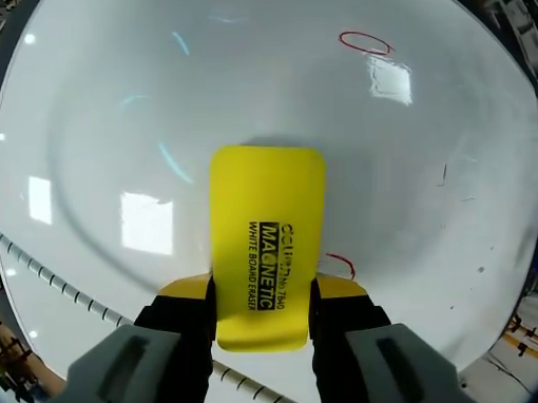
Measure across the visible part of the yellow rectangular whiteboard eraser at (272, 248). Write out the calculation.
Real span ~ 4.4 cm
Endpoints: (212, 248), (319, 248)
Span in the image = 319 - 212 = 107 px
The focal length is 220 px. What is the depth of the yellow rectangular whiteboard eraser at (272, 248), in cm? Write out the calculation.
Depth = focal length * real span / span in the image = 220 * 4.4 / 107 = 9.0 cm
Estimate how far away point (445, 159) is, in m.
0.13
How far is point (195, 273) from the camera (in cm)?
11.7
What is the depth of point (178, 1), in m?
0.11
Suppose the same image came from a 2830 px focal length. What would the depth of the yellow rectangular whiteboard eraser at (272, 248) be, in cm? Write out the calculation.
Depth = focal length * real span / span in the image = 2830 * 4.4 / 107 = 116.4 cm
